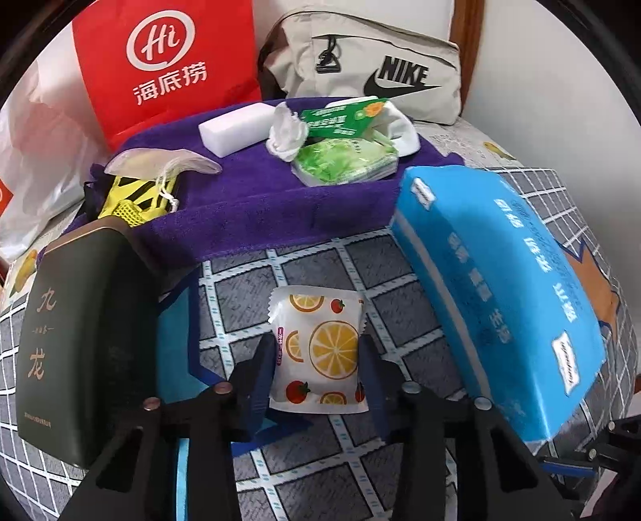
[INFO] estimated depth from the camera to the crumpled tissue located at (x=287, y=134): 6.3 in
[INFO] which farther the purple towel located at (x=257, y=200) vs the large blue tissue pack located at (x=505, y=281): The purple towel
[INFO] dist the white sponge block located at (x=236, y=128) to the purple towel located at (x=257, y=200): 5.4 in
